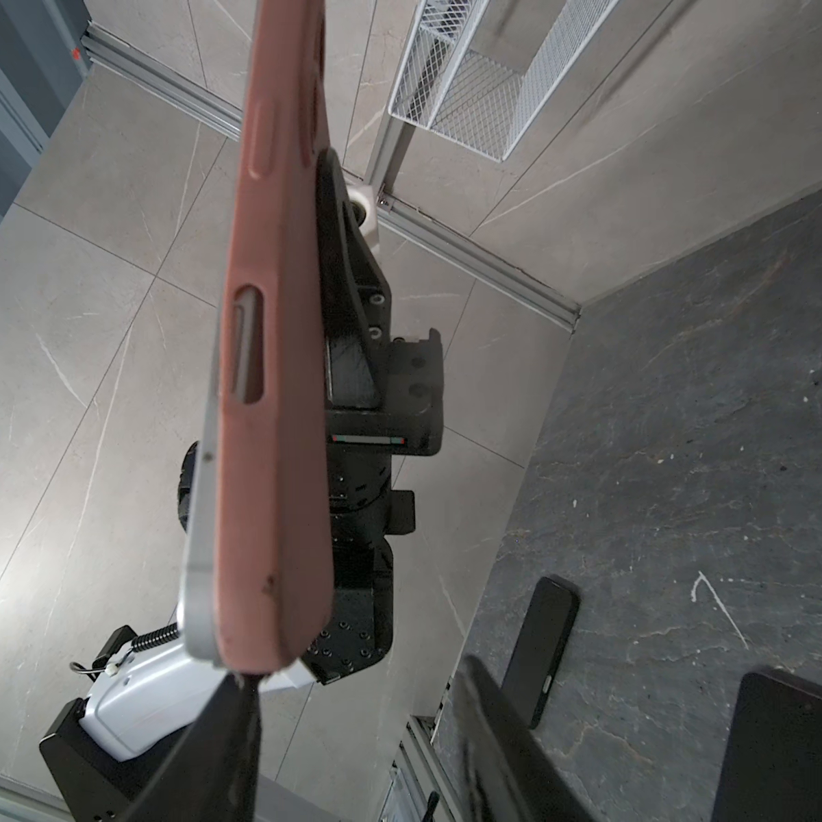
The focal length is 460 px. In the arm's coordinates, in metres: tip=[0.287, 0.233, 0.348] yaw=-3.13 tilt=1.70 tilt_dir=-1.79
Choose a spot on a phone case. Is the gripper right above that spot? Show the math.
Phone case: pixel (279, 428)
Spot straight below the gripper: right of the image
Offset right in the image ≈ 0.039 m, ignoring height (the point only appears left of the landing spot because of the viewpoint)
Offset up in the image ≈ -0.006 m
Image right, in the arm's axes = (cos(yaw), sin(yaw)) = (cos(-3.13), sin(-3.13)) = (-1.000, -0.012)
Image up, in the arm's axes = (-sin(yaw), cos(yaw)) = (0.012, -1.000)
Move = offset right × image right + offset up × image up = 0.039 × (-1.000, -0.012) + (-0.006) × (0.012, -1.000) = (-0.039, 0.006) m
Target = tip + move = (0.287, 0.233) + (-0.039, 0.006) = (0.248, 0.239) m
Distance to move = √((-0.039)² + 0.006²) = 0.039 m
Lined up (within 0.02 m)? 0.039 ≥ 0.02, so no
